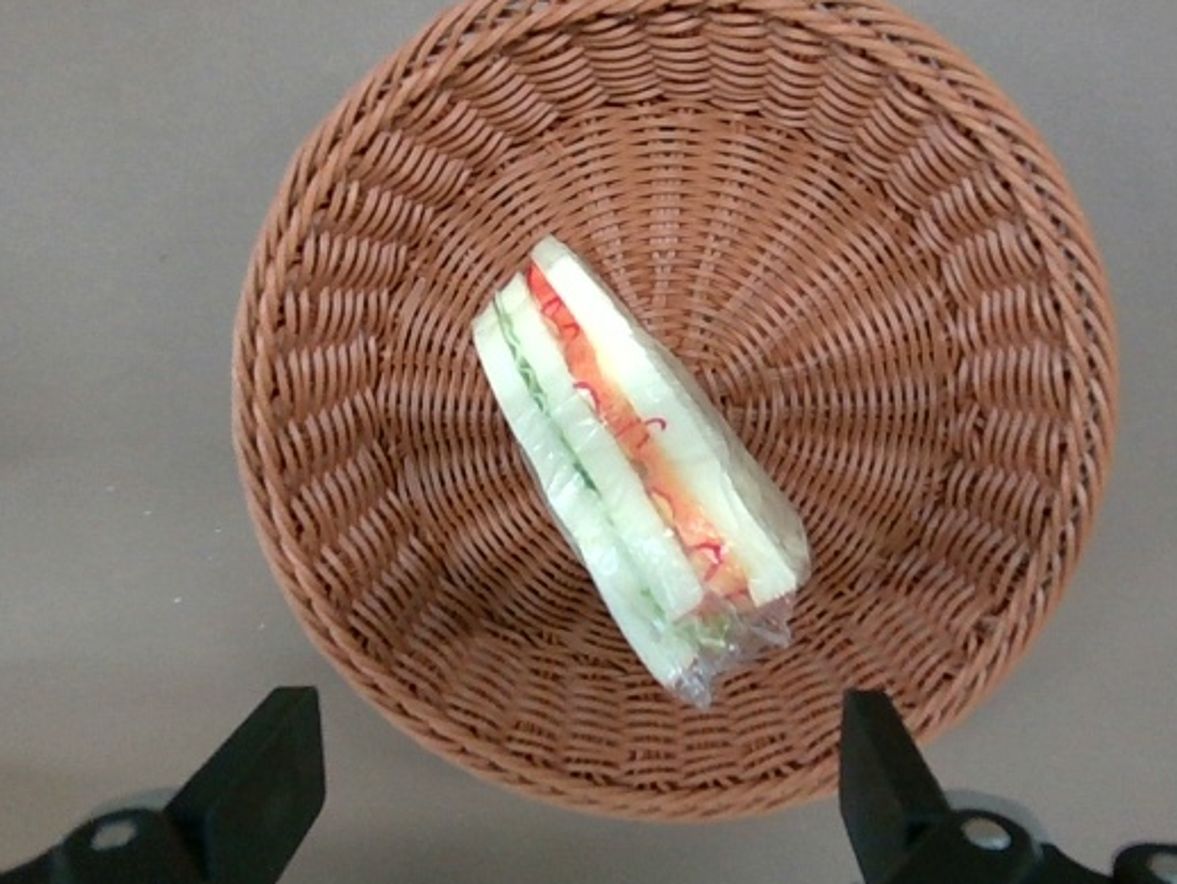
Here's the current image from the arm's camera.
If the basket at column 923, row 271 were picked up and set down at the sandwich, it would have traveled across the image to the left.
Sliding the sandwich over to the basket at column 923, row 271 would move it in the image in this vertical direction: up.
